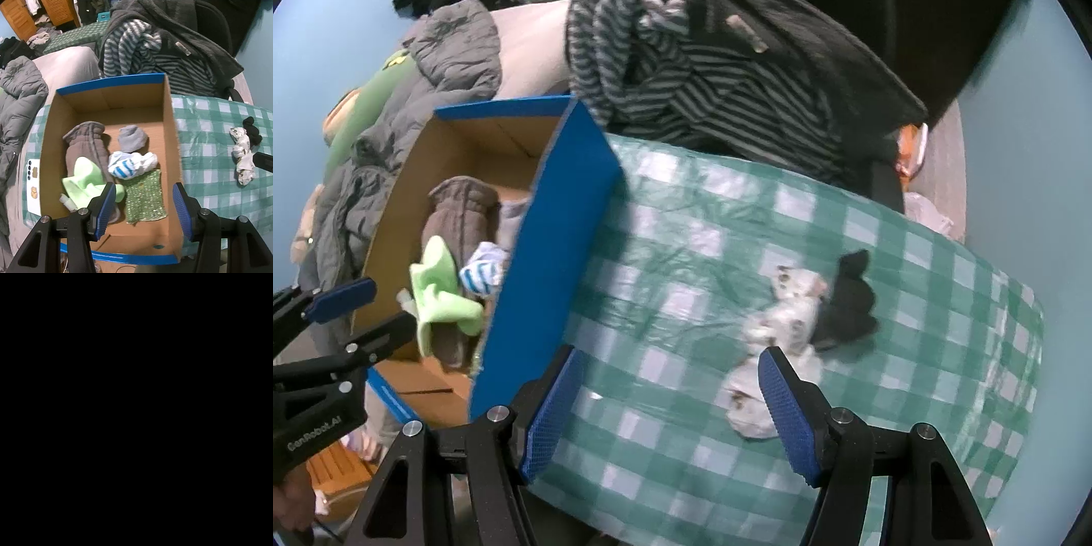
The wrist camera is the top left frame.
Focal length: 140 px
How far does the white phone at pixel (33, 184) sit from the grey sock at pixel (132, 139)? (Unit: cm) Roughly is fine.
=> 31 cm
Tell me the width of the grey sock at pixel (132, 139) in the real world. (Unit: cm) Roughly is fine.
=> 6 cm
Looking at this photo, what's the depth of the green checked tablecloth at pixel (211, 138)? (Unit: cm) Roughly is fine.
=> 29 cm
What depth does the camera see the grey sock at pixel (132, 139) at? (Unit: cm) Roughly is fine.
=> 26 cm
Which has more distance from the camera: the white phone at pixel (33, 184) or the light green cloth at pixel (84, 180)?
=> the white phone
